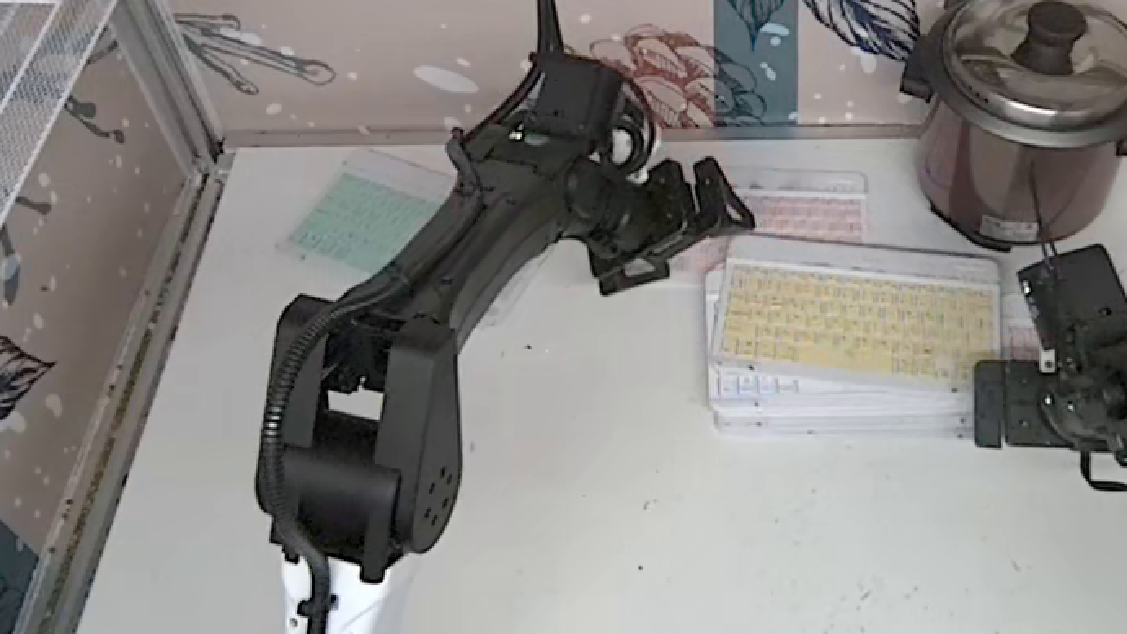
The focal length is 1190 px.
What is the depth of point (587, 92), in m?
0.86
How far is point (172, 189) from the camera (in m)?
1.25
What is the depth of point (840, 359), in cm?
101.3
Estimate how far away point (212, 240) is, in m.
1.16
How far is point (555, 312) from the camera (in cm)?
110.5
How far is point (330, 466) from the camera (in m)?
0.61
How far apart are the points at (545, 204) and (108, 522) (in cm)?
51.0
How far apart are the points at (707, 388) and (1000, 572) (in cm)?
27.7
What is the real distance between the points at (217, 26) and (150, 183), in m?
0.18
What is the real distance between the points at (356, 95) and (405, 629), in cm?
70.6
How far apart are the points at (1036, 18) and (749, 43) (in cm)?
30.2
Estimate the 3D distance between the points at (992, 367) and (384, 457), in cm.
50.0
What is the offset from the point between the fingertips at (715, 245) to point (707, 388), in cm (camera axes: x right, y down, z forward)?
-0.7, 12.2, -1.2
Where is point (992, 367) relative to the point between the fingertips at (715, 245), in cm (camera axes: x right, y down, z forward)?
21.5, 9.4, -9.6
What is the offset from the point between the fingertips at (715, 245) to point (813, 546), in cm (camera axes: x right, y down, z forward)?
7.7, 24.0, -7.4
